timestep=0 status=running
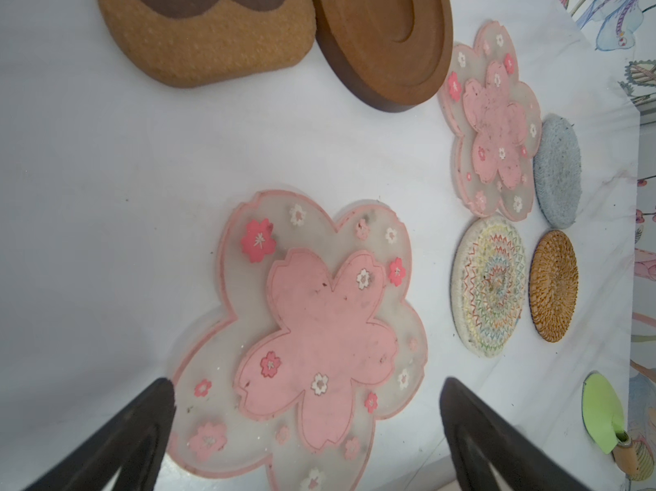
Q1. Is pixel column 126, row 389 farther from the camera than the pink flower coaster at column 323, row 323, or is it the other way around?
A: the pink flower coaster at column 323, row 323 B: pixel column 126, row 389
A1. A: the pink flower coaster at column 323, row 323

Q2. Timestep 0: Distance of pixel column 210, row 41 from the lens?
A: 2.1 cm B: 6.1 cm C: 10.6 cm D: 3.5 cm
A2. C: 10.6 cm

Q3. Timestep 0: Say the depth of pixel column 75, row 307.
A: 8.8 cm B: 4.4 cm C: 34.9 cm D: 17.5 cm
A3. A: 8.8 cm

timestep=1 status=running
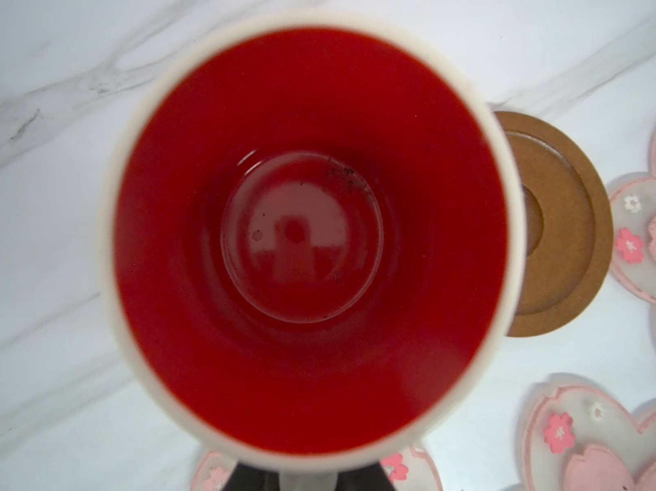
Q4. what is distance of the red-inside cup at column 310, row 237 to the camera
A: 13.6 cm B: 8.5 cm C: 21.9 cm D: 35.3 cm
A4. A: 13.6 cm

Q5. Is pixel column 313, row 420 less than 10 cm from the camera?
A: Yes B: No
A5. A: Yes

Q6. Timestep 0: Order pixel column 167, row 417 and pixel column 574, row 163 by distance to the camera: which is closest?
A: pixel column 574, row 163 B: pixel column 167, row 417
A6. B: pixel column 167, row 417

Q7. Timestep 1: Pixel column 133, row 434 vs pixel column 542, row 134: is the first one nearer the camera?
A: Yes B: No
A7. A: Yes

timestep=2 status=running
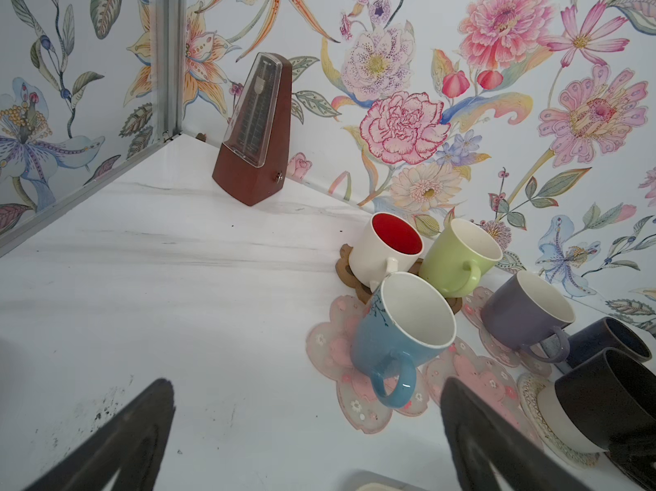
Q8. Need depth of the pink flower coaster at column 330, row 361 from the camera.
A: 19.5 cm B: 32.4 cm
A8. B: 32.4 cm

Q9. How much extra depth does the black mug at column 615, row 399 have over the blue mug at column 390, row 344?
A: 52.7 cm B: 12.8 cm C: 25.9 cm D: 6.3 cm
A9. D: 6.3 cm

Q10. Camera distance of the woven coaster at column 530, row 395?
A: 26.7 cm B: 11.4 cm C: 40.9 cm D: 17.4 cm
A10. C: 40.9 cm

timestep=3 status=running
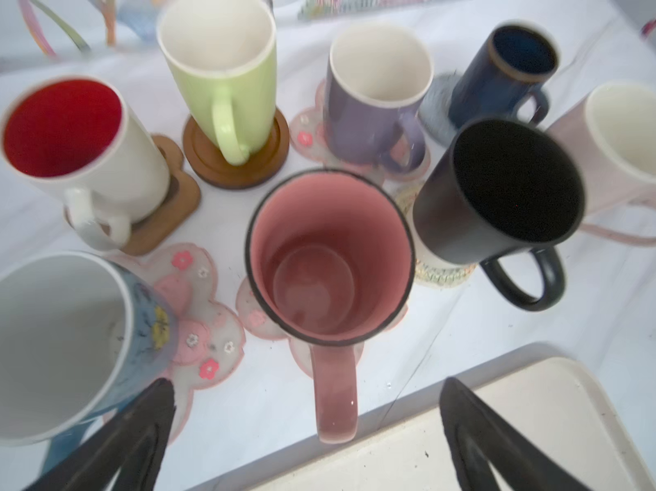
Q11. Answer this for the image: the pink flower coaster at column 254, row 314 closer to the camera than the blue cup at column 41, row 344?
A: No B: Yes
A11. A: No

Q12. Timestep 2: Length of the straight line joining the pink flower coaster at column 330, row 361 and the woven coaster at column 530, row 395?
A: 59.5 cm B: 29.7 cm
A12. B: 29.7 cm

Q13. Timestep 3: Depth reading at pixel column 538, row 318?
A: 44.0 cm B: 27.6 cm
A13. B: 27.6 cm

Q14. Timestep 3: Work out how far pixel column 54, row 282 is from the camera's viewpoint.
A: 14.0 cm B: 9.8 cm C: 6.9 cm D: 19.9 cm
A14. A: 14.0 cm

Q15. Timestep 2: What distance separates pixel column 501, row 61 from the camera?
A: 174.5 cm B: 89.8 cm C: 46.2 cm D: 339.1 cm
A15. C: 46.2 cm

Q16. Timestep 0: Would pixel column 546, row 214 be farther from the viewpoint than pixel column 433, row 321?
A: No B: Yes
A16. B: Yes

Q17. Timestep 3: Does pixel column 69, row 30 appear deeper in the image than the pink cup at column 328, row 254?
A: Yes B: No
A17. A: Yes

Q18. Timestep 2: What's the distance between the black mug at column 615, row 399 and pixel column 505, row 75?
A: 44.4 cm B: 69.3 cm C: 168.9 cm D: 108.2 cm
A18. A: 44.4 cm

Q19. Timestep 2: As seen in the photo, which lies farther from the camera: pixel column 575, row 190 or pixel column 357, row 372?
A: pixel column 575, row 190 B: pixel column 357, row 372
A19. A: pixel column 575, row 190

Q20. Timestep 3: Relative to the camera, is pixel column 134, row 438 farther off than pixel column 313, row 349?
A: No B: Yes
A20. A: No

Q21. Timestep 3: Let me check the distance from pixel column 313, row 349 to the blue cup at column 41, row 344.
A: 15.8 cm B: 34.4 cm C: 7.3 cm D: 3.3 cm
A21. A: 15.8 cm

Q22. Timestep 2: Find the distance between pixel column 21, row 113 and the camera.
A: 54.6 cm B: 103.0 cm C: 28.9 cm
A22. C: 28.9 cm

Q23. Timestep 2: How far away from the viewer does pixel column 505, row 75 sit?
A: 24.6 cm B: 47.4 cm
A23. B: 47.4 cm

